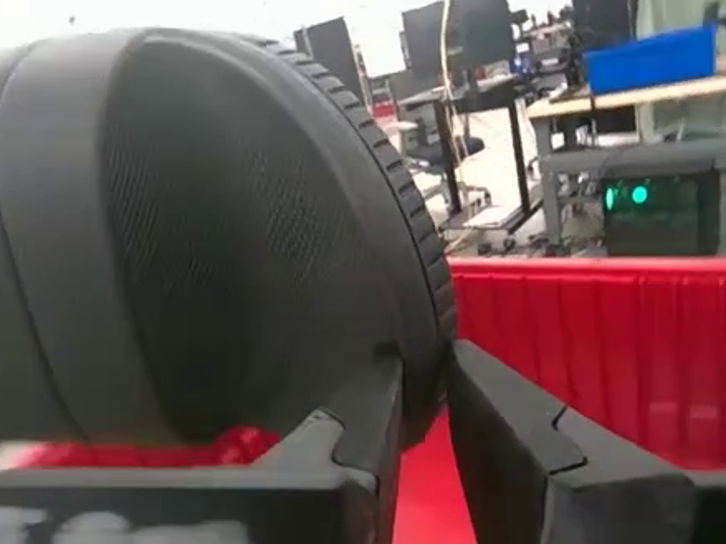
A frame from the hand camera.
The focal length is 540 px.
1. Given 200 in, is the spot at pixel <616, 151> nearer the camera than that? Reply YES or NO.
YES.
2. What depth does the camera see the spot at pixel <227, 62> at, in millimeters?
About 103 mm.
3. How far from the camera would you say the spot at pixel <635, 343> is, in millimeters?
About 435 mm.
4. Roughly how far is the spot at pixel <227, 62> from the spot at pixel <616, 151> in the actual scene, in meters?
About 3.015 m.
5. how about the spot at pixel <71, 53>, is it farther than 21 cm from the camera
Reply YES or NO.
NO.
